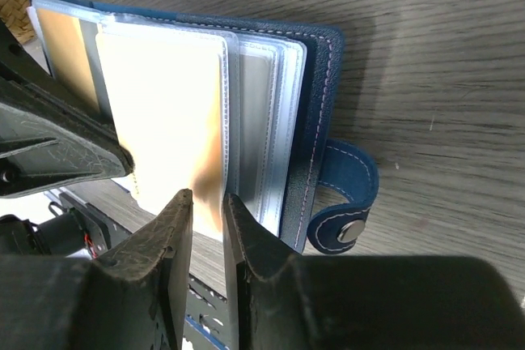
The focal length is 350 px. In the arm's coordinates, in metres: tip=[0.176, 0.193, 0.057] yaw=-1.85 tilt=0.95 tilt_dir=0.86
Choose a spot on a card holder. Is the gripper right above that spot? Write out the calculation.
Card holder: at (306, 151)
Spot straight below the gripper: (213, 193)
Offset right in the image ≈ 0.030 m
Offset up in the image ≈ 0.028 m
Image right, in the arm's axes = (cos(yaw), sin(yaw)) = (cos(-1.85), sin(-1.85)) = (-0.276, -0.961)
Image up, in the arm's axes = (-sin(yaw), cos(yaw)) = (0.961, -0.276)
Move = offset right · image right + offset up · image up = 0.030 · (-0.276, -0.961) + 0.028 · (0.961, -0.276) = (0.019, -0.037) m
Target = tip + move = (0.176, 0.193) + (0.019, -0.037) = (0.195, 0.156) m
Distance to move = √(0.019² + (-0.037)²) = 0.042 m
Lined up (within 0.02 m)? 0.042 ≥ 0.02, so no
